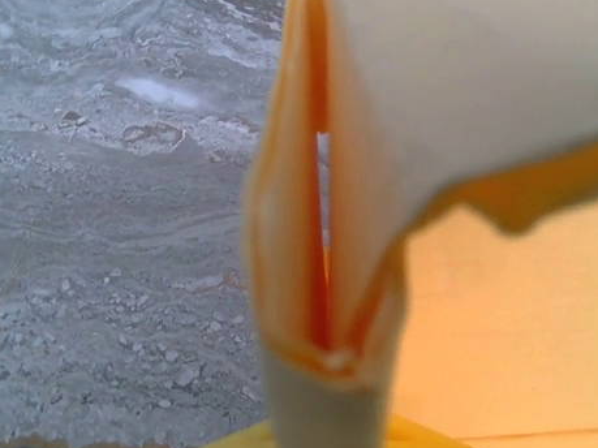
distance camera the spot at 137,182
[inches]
That's 7.0 inches.

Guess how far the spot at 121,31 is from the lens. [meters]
About 0.229 meters from the camera.

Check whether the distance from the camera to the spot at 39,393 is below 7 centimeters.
No

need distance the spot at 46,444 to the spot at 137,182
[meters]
Roughly 0.086 meters in a straight line.

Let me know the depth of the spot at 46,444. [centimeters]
Close to 12.3 centimeters.

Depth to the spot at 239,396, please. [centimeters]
13.6 centimeters or so.

